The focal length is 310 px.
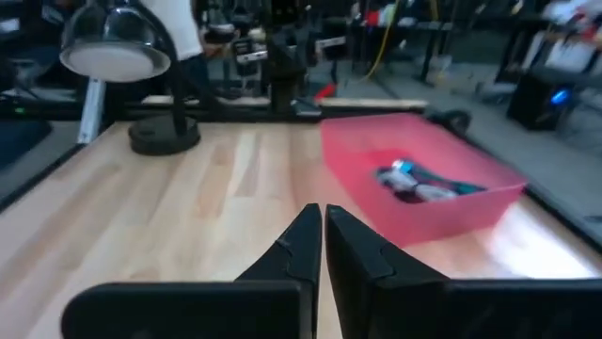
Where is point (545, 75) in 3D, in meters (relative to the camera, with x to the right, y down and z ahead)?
(2.393, -0.920, 2.971)

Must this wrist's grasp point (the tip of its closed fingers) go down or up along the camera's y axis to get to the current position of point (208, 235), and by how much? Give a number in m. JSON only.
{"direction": "down", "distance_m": 0.060}

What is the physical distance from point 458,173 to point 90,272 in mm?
494

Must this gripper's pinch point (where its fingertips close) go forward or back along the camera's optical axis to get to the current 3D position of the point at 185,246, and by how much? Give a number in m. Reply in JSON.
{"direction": "forward", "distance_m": 0.240}

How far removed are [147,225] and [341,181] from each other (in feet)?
0.898

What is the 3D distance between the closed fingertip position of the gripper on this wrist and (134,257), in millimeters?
300

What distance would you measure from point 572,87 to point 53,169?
377.0cm

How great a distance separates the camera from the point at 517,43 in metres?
3.570

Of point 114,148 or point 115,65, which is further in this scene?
point 114,148

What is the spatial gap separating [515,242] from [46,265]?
532 millimetres

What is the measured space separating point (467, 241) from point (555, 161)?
8.895 feet

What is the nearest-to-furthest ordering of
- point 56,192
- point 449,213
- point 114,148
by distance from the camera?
point 449,213 → point 56,192 → point 114,148

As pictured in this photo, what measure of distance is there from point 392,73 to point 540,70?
2.081m

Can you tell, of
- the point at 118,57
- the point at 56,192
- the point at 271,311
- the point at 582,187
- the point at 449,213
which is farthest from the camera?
the point at 582,187

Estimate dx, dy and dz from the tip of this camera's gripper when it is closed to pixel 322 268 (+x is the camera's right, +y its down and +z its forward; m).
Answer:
(0.013, 0.086, 0.216)

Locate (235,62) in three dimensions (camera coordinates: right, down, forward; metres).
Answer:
(-0.102, -0.170, 0.485)

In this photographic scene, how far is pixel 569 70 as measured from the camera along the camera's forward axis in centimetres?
315.9

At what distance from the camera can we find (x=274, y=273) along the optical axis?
2.42 inches

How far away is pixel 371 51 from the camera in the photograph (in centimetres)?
478.4

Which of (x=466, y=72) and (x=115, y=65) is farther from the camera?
(x=466, y=72)

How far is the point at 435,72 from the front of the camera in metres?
4.731

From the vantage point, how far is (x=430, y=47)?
4.602 m

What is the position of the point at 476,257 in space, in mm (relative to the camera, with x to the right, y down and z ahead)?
(202, 100, 350)

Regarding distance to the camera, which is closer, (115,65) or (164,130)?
(115,65)

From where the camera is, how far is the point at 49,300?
0.281 m

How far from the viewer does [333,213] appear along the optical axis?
9.6 cm

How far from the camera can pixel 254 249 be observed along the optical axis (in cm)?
35.0
